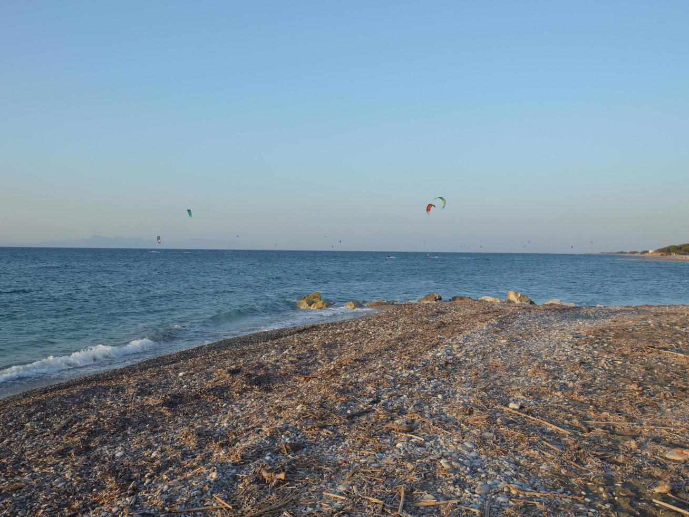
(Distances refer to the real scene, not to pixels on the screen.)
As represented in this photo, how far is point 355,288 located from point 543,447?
133ft

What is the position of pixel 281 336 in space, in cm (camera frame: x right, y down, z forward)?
(-282, 349, 1904)

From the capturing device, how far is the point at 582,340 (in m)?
12.4

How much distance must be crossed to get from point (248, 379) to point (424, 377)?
421 centimetres

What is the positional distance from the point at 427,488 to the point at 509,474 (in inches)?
42.6

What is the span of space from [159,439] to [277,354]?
6493 millimetres

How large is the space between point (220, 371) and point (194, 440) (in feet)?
16.0

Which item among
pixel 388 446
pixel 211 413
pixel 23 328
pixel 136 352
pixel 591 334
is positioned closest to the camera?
pixel 388 446

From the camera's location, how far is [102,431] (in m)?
7.73

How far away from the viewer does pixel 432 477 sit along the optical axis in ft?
17.2

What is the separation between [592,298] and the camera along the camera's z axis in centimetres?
3597

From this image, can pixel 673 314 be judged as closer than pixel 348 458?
No

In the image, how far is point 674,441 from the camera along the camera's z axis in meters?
6.08

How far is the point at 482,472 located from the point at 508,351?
275 inches

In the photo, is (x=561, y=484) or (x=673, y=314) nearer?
(x=561, y=484)

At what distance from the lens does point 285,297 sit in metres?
36.7

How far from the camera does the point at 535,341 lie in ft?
42.3

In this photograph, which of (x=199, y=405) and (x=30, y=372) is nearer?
(x=199, y=405)

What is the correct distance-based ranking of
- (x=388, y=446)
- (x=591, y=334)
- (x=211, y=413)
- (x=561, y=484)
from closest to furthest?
(x=561, y=484) → (x=388, y=446) → (x=211, y=413) → (x=591, y=334)

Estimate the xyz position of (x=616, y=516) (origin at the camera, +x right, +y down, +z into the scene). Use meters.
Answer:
(2.75, 2.62, 4.43)

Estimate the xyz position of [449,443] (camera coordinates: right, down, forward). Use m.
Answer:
(1.48, 2.62, 6.11)

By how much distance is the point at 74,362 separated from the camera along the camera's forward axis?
15425mm

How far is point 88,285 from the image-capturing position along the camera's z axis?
41277 mm
